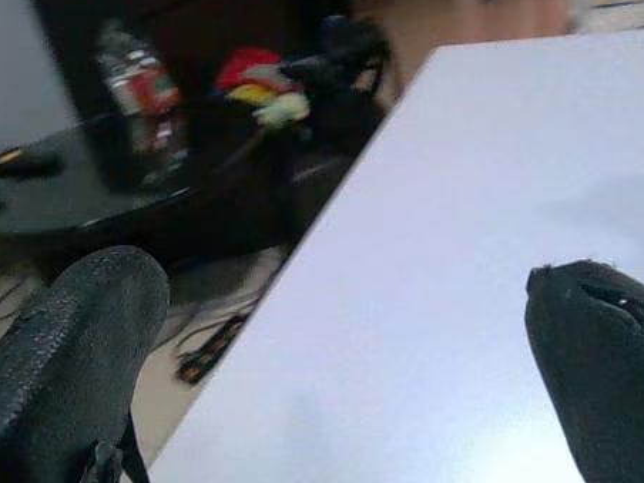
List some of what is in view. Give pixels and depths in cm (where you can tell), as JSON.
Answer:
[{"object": "bottle", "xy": [138, 90], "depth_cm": 141.6}, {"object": "low black round table", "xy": [66, 190]}]

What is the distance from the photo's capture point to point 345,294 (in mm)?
343

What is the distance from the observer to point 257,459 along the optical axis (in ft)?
0.832

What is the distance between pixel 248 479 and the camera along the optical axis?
24.6cm

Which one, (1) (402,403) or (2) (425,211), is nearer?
(1) (402,403)

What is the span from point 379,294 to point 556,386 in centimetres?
24.5

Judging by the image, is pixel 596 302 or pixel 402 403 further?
pixel 402 403

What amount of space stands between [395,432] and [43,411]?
0.214 m

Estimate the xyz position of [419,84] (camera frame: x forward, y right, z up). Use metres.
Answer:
(0.618, 0.103, 0.165)

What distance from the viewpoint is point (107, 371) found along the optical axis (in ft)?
0.249

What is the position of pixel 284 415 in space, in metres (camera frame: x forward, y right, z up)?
(0.272, -0.017, -0.081)

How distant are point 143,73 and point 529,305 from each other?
144.6cm

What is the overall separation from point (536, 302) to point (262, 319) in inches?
9.68

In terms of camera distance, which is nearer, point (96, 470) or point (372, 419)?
point (96, 470)

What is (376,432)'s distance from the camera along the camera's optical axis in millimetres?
257

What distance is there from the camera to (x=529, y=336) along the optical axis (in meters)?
0.104

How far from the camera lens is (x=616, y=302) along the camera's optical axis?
81mm

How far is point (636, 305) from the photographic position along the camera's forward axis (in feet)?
0.259
